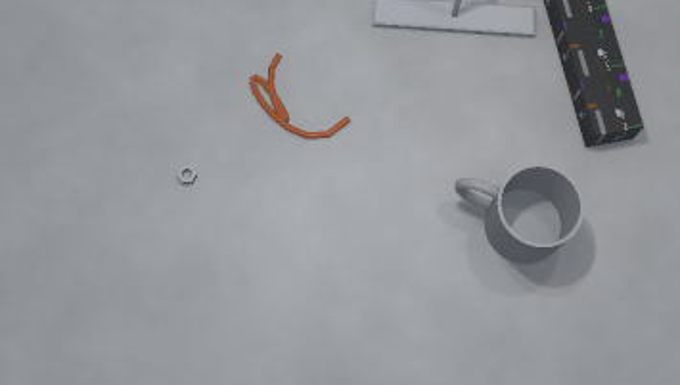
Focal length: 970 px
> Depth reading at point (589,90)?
90.8 centimetres
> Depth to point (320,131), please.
93.9 centimetres
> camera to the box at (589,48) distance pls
91.8 centimetres
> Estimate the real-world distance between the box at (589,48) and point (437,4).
15.3 centimetres
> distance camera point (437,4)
95.8 centimetres
